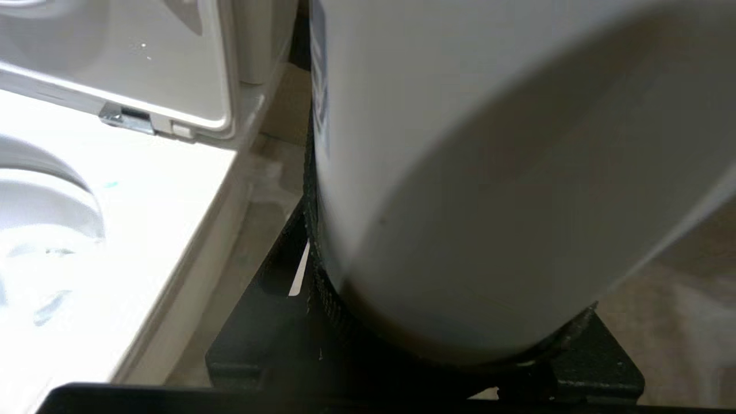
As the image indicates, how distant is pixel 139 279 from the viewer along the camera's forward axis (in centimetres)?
33.9

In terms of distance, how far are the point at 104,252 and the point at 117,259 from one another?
0.01m

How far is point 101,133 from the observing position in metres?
0.38

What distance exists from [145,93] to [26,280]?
28.7 cm

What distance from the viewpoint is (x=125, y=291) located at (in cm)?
33.3

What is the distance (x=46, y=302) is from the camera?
43.2 centimetres

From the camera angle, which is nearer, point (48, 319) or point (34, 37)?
point (34, 37)

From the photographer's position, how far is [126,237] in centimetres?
35.0

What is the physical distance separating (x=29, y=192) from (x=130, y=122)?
15.9 cm

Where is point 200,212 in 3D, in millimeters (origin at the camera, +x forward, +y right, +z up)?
(374, -171, -3)

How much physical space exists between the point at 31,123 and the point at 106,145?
70 millimetres

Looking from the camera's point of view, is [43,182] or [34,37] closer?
[34,37]

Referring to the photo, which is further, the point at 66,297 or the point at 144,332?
the point at 66,297

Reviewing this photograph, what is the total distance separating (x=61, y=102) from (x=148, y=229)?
163 mm

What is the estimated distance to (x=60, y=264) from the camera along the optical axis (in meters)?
0.45

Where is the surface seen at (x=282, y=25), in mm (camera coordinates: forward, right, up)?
(385, -92, 191)

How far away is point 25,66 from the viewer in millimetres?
342

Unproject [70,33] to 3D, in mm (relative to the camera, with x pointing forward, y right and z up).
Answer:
(308, -249, 146)

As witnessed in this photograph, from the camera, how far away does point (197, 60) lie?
316 mm

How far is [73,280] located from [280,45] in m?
0.37

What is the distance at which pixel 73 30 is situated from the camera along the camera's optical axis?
0.31m
